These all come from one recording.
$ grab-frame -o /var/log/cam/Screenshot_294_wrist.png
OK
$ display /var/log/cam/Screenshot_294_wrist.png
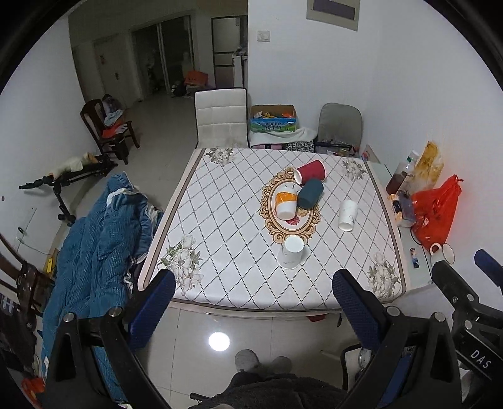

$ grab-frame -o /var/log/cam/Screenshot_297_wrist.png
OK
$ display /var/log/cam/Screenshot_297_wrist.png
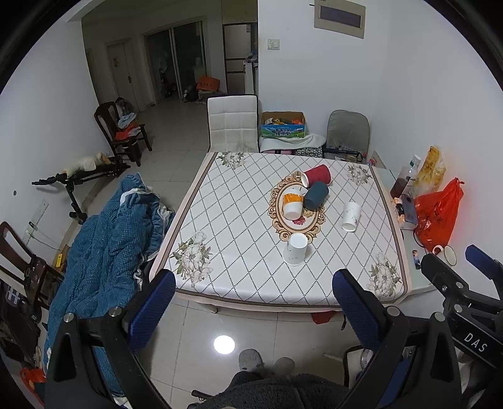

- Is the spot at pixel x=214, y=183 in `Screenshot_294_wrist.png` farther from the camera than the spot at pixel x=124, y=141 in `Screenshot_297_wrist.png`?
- No
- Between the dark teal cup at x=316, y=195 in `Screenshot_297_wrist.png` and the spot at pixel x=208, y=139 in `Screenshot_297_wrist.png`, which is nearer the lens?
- The dark teal cup at x=316, y=195 in `Screenshot_297_wrist.png`
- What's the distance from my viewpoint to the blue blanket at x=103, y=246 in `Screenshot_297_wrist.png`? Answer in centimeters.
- 91.8 centimetres
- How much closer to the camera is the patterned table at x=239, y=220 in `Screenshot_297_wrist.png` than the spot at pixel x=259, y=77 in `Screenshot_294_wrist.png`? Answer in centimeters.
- 50.7 centimetres
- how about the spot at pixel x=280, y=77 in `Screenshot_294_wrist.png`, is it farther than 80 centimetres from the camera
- Yes
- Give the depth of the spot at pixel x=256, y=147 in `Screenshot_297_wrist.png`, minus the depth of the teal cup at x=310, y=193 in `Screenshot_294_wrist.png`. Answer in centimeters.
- 86.0 centimetres
